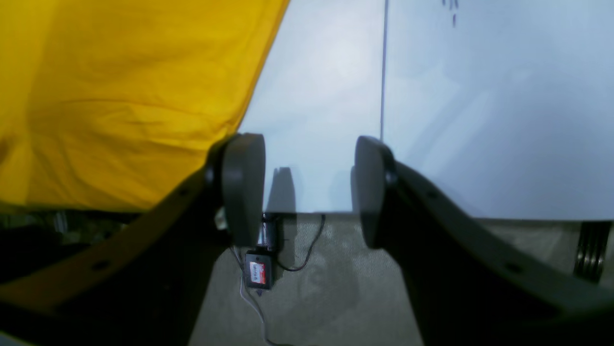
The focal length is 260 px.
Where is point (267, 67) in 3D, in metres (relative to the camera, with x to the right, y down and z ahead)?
(-0.026, -0.068, 0.170)

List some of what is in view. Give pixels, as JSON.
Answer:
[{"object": "small black box", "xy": [259, 274]}]

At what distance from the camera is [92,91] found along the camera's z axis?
0.19 metres

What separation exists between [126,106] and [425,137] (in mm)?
201

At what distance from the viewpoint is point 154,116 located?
179mm

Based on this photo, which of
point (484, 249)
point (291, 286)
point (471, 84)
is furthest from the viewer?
point (291, 286)

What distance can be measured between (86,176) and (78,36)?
10.0cm

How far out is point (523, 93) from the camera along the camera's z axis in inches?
6.01

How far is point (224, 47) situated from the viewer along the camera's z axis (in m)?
0.17

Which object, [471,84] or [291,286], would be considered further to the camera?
[291,286]

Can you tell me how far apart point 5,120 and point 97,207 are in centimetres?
10.3

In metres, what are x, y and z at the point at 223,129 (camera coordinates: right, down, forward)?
(-0.055, -0.028, 0.173)

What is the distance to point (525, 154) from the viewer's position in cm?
15.7

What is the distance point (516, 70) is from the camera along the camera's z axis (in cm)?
15.1

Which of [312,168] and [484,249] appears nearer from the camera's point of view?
[484,249]

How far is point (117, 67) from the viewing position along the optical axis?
0.18 metres

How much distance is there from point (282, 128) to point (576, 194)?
18.5 centimetres

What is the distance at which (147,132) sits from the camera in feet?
0.59
